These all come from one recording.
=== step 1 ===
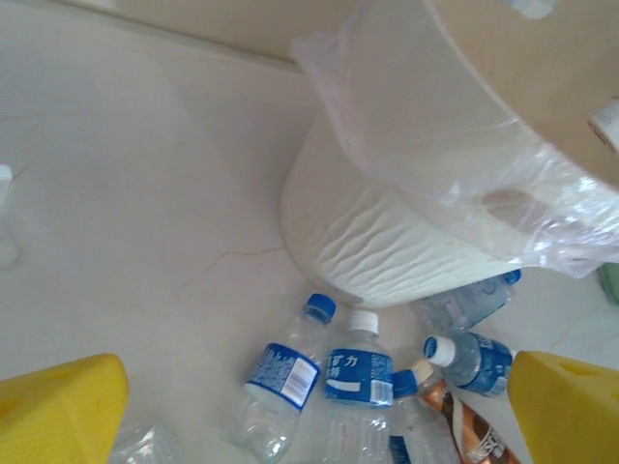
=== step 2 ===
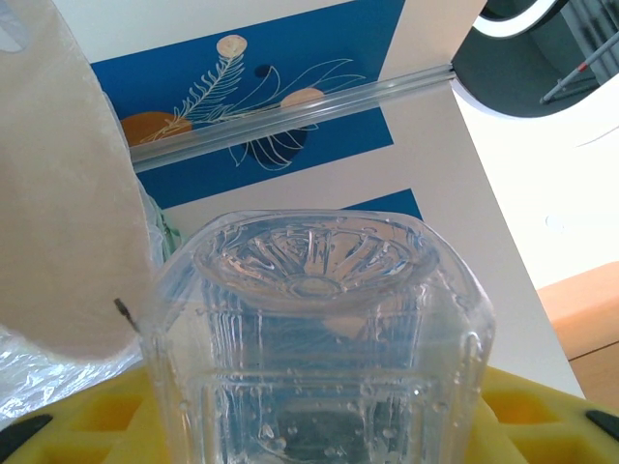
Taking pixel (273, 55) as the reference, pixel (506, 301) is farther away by 14.0 cm.
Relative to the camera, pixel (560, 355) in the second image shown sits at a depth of 78.8 cm.
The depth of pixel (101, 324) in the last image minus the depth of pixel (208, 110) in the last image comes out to -49.6 cm.
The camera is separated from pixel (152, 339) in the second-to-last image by 35.0 cm.
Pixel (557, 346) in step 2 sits 79.3 cm from the camera.
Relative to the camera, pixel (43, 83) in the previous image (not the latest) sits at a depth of 41.2 cm.
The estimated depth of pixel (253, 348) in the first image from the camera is 37.9 cm.
